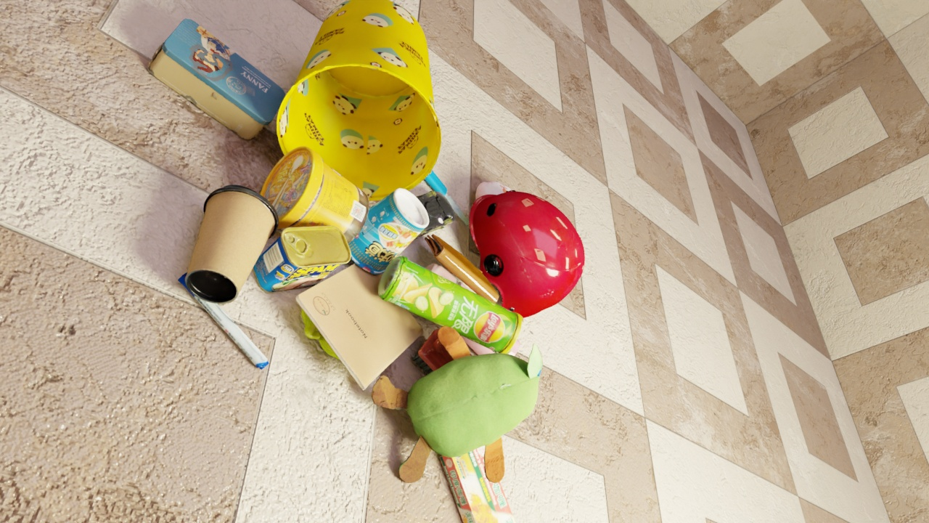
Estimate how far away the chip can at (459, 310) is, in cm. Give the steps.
Edge pixels: (383, 272), (516, 340)
Physical size across the view ≈ 22.4 cm
Size in pixels = sqrt((516 - 383)^2 + (340 - 272)^2) = 149 px
Focal length ≈ 670 px
Depth = focal length * physical size / size in pixels = 670 * 22.4 / 149 = 100.7 cm
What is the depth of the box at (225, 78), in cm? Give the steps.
Edge pixels: (164, 41), (272, 121)
Physical size across the view ≈ 19.0 cm
Size in pixels = sqrt((272 - 164)^2 + (121 - 41)^2) = 134 px
Depth = focal length * physical size / size in pixels = 670 * 19.0 / 134 = 95.0 cm
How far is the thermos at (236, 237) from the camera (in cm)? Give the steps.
Edge pixels: (254, 191), (195, 294)
Physical size across the view ≈ 14.4 cm
Size in pixels = sqrt((254 - 195)^2 + (294 - 191)^2) = 119 px
Depth = focal length * physical size / size in pixels = 670 * 14.4 / 119 = 81.1 cm
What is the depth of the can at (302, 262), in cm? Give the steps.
Edge pixels: (253, 267), (349, 247)
Physical size across the view ≈ 12.9 cm
Size in pixels = sqrt((349 - 253)^2 + (267 - 247)^2) = 98 px
Depth = focal length * physical size / size in pixels = 670 * 12.9 / 98 = 88.2 cm
